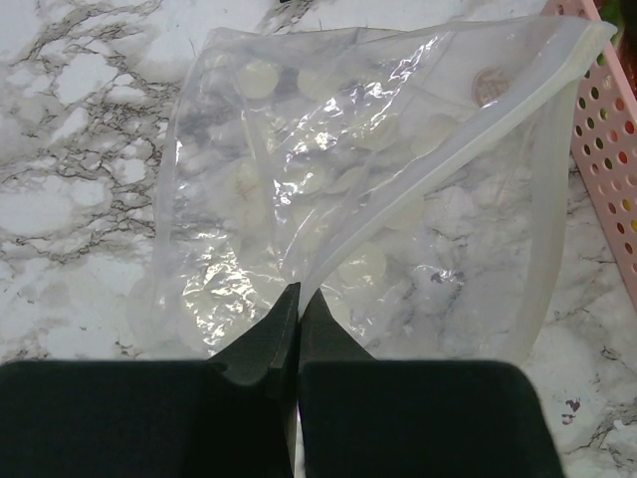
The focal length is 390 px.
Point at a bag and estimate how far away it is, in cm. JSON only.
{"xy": [383, 169], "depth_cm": 30.9}
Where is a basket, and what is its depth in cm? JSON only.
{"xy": [604, 138], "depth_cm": 25.0}
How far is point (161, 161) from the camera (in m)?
0.33
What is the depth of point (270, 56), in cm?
32.5
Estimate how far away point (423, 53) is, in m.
0.31
